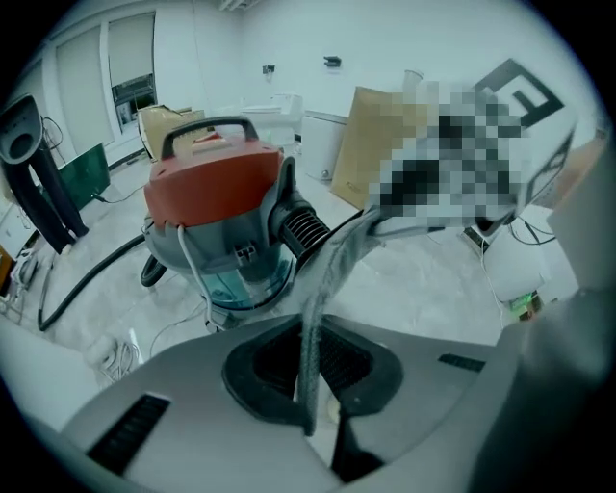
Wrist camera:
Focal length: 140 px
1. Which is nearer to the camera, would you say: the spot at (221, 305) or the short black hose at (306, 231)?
the short black hose at (306, 231)
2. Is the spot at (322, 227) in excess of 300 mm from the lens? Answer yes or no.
no
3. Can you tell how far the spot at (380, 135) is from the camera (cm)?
around 54.7 cm
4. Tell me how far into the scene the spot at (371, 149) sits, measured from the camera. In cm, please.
around 61.7 cm
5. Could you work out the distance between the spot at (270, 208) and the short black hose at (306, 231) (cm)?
around 5.2 cm
